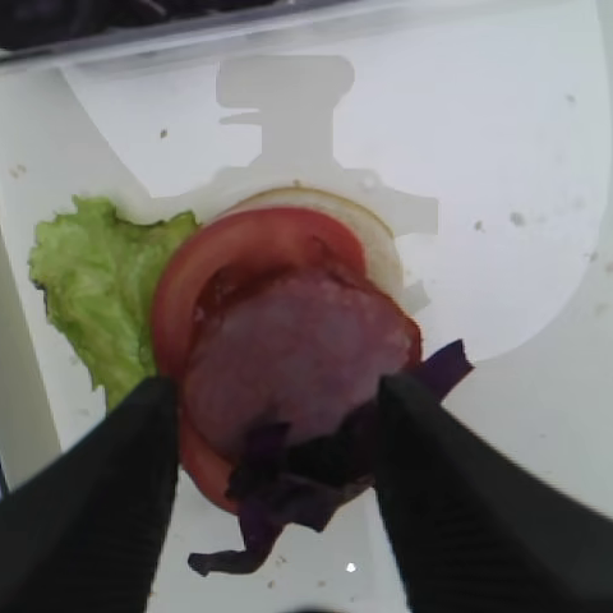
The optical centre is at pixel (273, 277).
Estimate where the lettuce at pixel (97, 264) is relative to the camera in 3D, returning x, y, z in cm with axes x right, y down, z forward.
(-5.3, -0.4, 18.9)
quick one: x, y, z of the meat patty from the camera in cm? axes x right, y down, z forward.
(0.7, 1.9, 16.1)
